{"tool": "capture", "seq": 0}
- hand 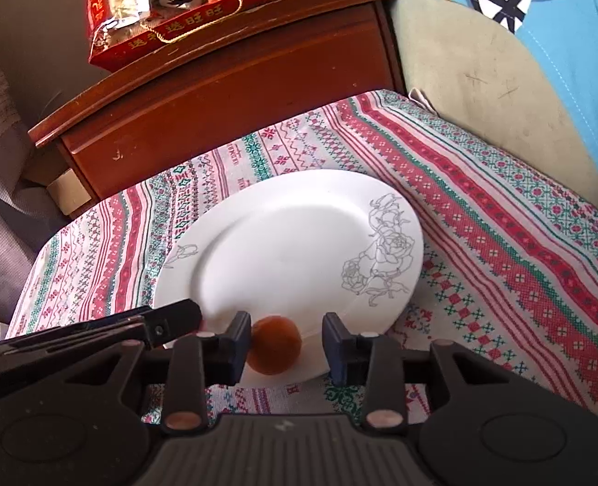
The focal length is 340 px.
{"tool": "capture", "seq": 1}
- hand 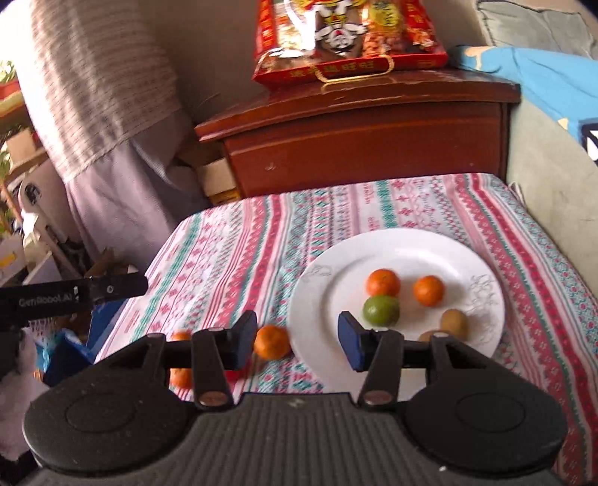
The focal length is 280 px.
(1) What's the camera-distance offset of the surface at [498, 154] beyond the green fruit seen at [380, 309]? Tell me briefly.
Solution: About 11 centimeters further away.
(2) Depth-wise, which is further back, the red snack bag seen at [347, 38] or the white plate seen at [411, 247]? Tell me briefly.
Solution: That would be the red snack bag.
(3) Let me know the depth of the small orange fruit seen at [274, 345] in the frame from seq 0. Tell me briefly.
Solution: It's roughly 14 centimeters from the lens.
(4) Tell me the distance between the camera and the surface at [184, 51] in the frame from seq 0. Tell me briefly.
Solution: The depth is 32 centimeters.
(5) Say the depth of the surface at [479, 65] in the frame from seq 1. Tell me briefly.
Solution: I'd estimate 33 centimeters.
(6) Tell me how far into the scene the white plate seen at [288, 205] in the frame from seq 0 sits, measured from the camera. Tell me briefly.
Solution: I'd estimate 30 centimeters.
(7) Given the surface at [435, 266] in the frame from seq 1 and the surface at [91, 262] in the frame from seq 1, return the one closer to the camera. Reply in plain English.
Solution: Going with the surface at [435, 266] in the frame from seq 1.
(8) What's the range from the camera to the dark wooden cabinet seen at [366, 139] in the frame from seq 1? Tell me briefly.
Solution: Its depth is about 36 centimeters.
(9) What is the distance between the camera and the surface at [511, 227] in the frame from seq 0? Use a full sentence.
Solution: The surface at [511, 227] in the frame from seq 0 sits about 21 centimeters away.
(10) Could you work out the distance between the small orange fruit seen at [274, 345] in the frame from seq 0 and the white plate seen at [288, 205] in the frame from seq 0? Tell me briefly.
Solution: About 18 centimeters.
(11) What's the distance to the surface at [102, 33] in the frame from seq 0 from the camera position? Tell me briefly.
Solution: About 44 centimeters from the camera.
